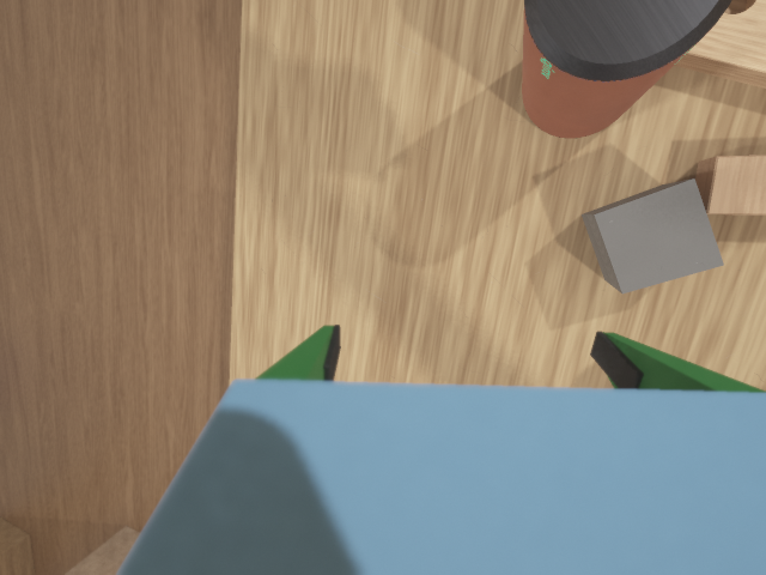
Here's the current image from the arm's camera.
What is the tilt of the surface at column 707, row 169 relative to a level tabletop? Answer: About 90 degrees
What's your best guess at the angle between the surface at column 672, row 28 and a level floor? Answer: About 0 degrees
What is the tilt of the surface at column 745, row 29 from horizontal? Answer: About 0 degrees
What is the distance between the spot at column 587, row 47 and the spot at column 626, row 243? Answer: About 4.4 in
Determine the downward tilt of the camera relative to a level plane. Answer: About 68 degrees
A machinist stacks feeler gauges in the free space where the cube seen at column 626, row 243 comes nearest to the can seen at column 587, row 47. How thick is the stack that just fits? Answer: About 1.8 in
